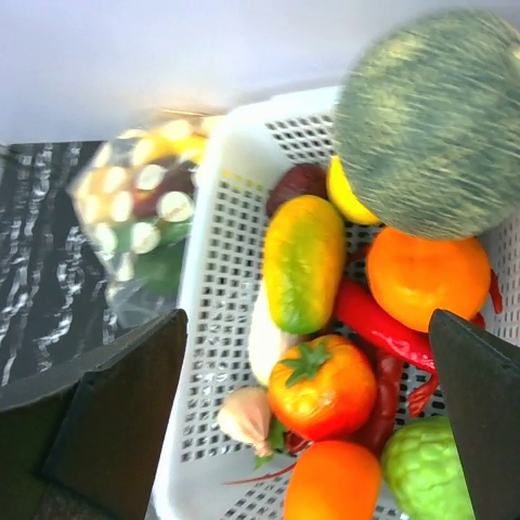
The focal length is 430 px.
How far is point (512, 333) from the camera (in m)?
0.259
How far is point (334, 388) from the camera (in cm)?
29.3
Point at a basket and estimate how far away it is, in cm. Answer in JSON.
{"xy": [280, 132], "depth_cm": 36.7}
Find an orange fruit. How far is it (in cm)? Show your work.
Position in the image: (335, 481)
Edges: (290, 480), (379, 480)
Apparent size = 379 - 290 = 89 px
Actual size ≈ 5.8 cm
Depth = focal length · actual size / apparent size = 430 · 5.8 / 89 = 28.0 cm
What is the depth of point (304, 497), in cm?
26.6
